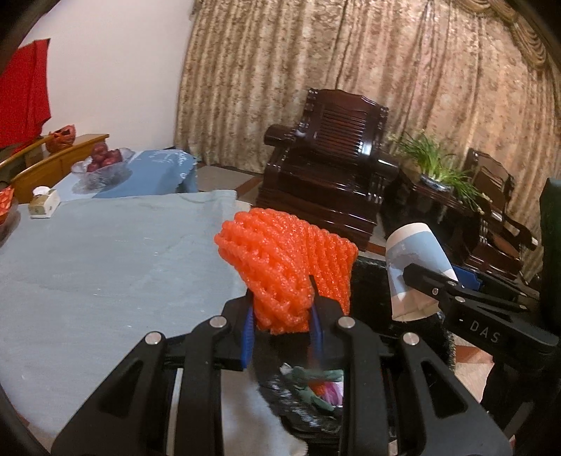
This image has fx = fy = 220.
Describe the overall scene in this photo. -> The photo shows a room with a long cloth-covered table on the left, and patterned curtains and dark chairs at the back. In front, black robot parts surround a shaggy orange object, with a black bin behind it. A white cup-like object is on the right above the bin, and a leafy green plant stands farther back.
Please tell me the depth of the pale blue cloth at (x=105, y=252) as seen from the camera. I need it in feet. No need to be exact. -> 1 ft.
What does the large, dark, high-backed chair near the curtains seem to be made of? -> Dark polished wood
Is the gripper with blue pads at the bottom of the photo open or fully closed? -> It is open, with its two blue-padded fingers apart.
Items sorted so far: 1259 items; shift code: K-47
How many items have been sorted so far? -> So far, 1259 items have been sorted.
